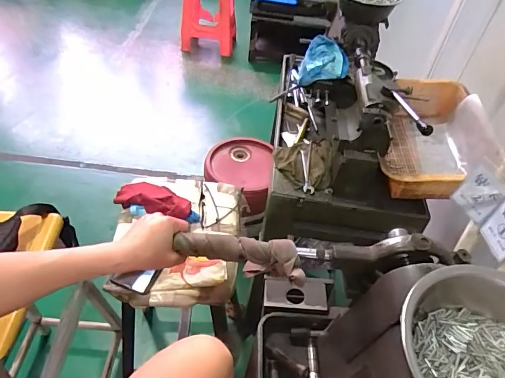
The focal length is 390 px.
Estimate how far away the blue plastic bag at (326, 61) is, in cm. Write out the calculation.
Edge pixels: (322, 35), (322, 80)
Actual size ≈ 11.2 cm
Size in pixels = 80 - 35 = 45 px
Distance = focal length × actual size / size in pixels = 390 × 11.2 / 45 = 97.1 cm
